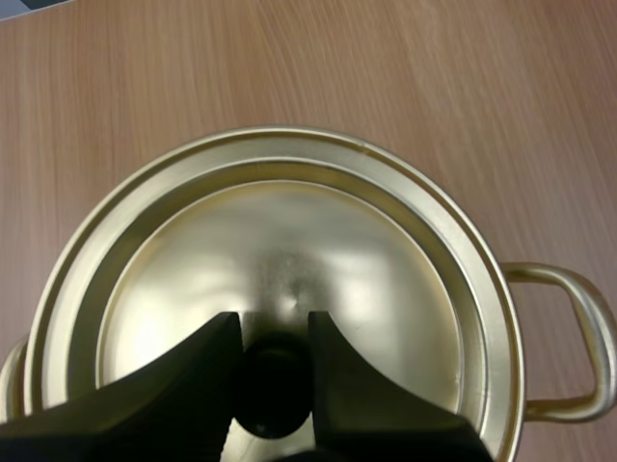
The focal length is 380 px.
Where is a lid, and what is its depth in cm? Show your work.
Position in the image: (273, 225)
Endpoints: (59, 260), (510, 302)
Apparent span = sqrt((510 - 59)^2 + (302 - 260)^2) = 453 px
True span ≈ 16.5 cm
Distance from the camera = focal length * true span / apparent span = 380 * 16.5 / 453 = 13.8 cm
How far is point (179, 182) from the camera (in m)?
0.147
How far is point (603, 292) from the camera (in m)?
0.198
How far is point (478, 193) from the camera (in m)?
0.218
